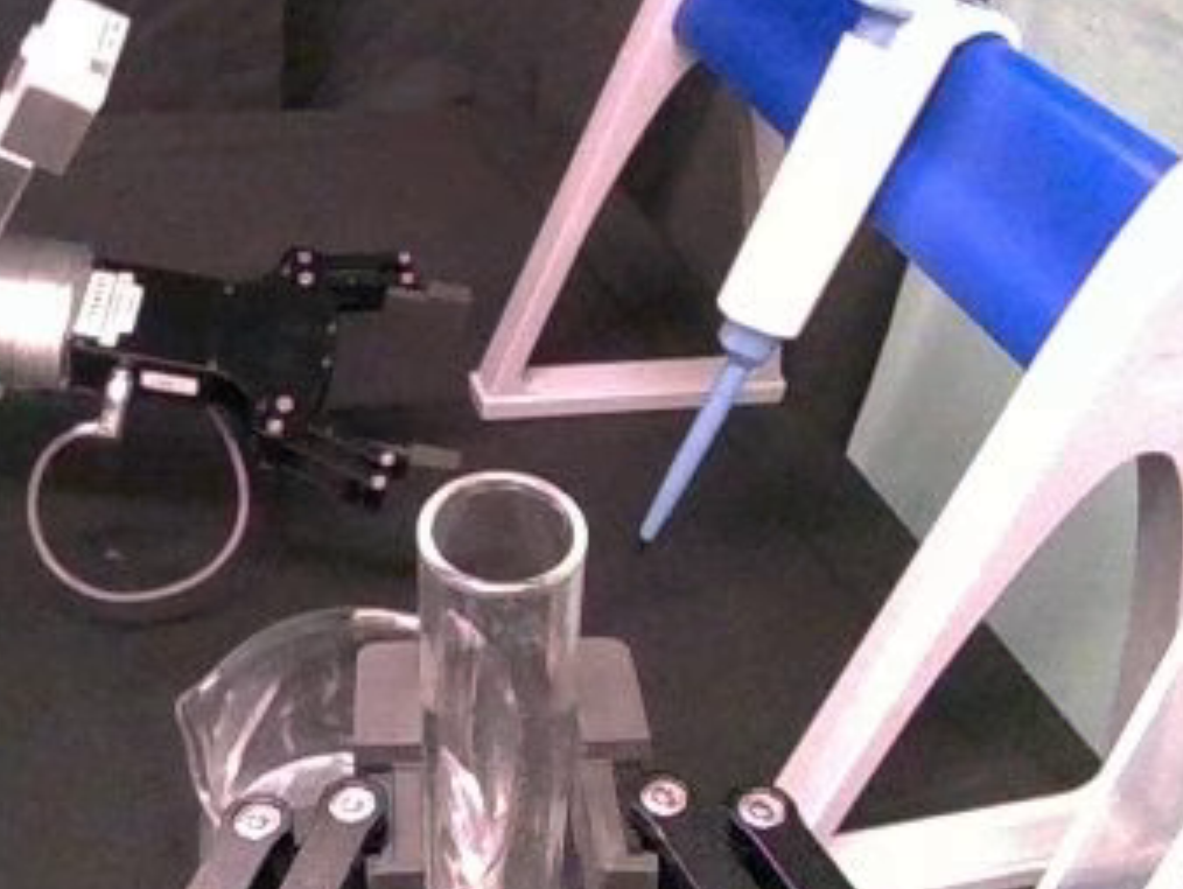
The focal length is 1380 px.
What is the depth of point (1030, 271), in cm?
38.9
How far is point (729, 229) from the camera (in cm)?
106.0
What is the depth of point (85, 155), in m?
0.886
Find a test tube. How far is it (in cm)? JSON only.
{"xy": [498, 537], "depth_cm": 14.4}
